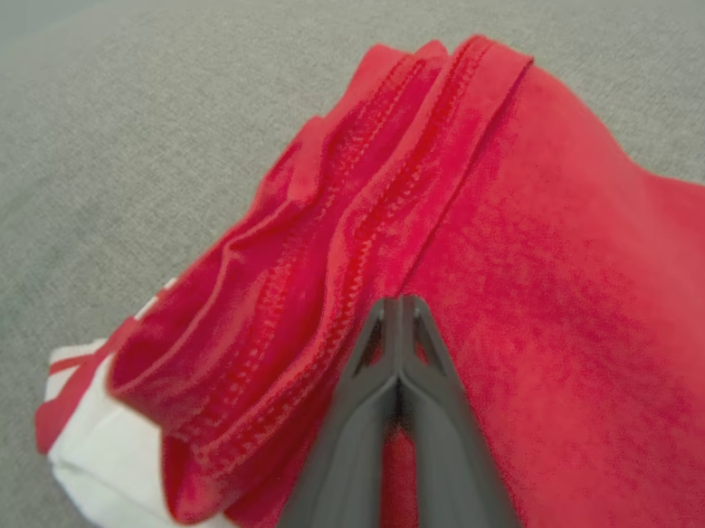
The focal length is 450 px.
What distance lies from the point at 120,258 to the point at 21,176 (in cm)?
9.6

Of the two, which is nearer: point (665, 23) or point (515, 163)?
point (515, 163)

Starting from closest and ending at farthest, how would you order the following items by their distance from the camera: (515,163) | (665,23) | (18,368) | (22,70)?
1. (515,163)
2. (18,368)
3. (665,23)
4. (22,70)

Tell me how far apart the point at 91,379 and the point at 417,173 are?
0.342ft

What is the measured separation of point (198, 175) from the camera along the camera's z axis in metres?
0.20

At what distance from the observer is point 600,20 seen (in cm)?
23.9

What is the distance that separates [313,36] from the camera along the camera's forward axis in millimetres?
264

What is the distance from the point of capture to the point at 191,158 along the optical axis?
0.20 m

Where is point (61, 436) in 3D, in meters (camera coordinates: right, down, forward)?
(-0.074, 0.044, 0.116)

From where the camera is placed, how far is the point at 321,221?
4.43 inches

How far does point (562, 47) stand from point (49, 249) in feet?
0.83

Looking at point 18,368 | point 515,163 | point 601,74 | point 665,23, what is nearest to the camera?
point 515,163

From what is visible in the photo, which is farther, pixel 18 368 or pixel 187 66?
pixel 187 66

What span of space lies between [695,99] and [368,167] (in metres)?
0.16

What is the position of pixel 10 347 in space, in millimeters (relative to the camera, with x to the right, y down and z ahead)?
(-121, 30, 162)

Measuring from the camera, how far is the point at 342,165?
118 mm

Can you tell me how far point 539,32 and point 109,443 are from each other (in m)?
0.26

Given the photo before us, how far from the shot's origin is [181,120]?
0.739ft

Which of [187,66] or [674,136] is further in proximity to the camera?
[187,66]

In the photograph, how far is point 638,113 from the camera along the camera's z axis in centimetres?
17.7

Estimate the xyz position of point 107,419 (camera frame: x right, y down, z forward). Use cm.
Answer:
(-6.2, 3.9, 11.5)

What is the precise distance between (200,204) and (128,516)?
116 mm

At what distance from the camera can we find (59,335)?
0.16m
